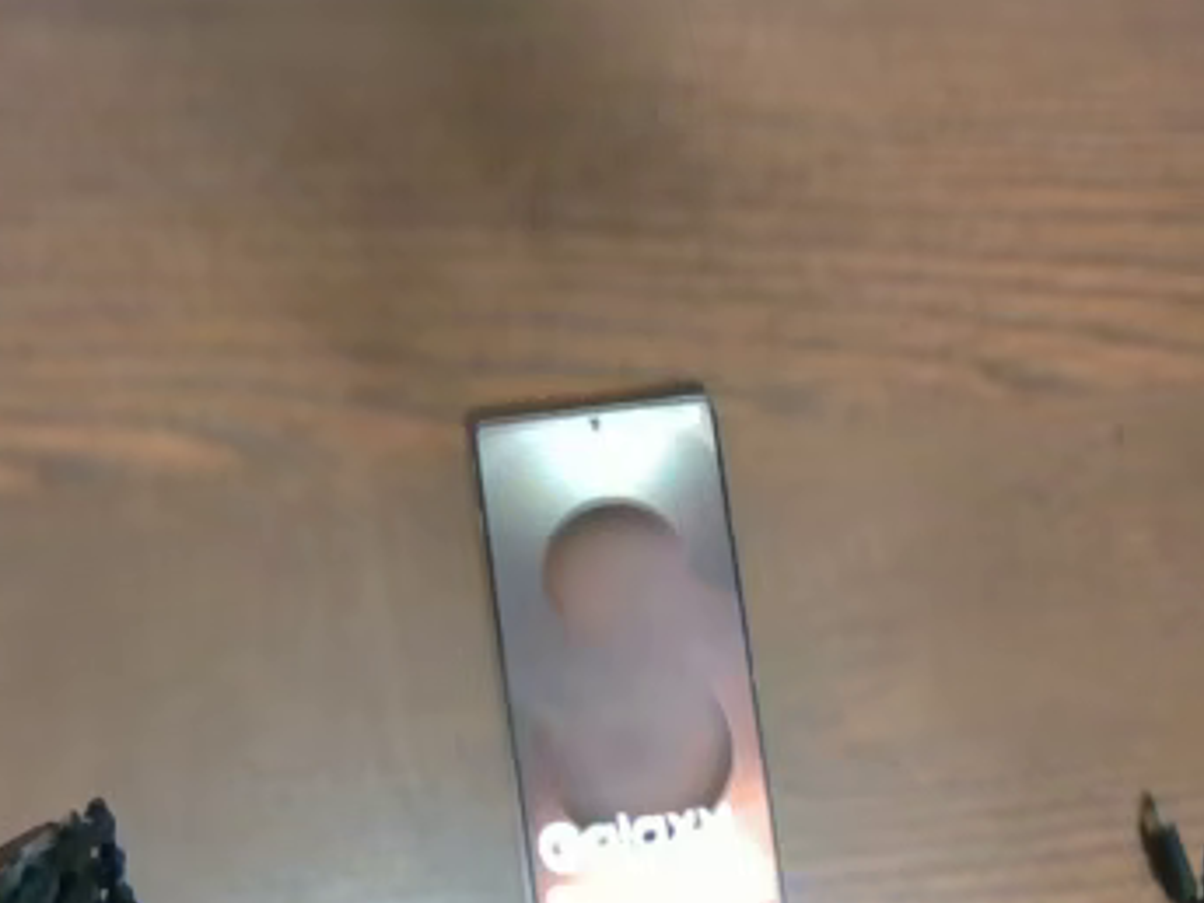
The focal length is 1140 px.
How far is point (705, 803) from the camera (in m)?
0.35
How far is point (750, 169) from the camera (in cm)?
38.4
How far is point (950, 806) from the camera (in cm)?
37.0
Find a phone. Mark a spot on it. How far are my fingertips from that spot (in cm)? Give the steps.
Where the fingertips would meet: at (672, 897), depth ~ 9.5 cm
Phone: at (624, 652), depth ~ 35.2 cm
Forward = object depth - fingertip depth = 35.2 - 9.5 = 25.7 cm
Right of the fingertips ~ -1.7 cm
Down from the fingertips ~ 1.5 cm
Distance = sqrt(forward**2 + right**2 + down**2) = sqrt(25.7**2 + (-1.7)**2 + 1.5**2) = 25.8 cm
